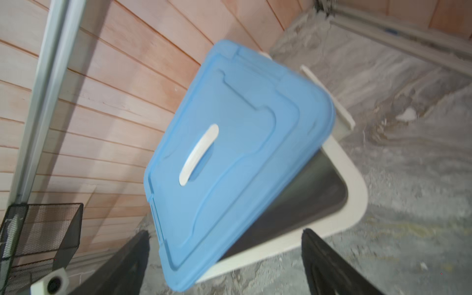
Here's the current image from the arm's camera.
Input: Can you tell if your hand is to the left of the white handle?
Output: No
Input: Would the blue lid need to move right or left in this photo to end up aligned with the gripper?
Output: Left
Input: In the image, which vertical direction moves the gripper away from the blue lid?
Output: Down
